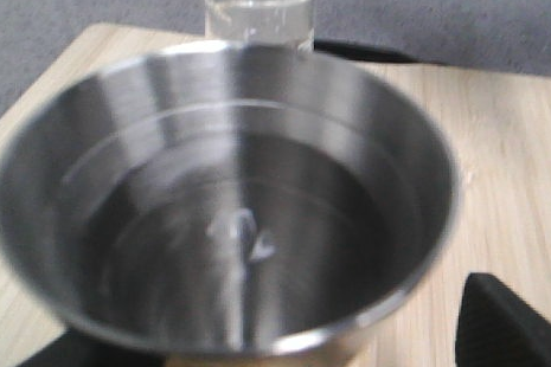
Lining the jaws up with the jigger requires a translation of 18 millimeters to the left and 22 millimeters up.
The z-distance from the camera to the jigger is 109 millimeters.
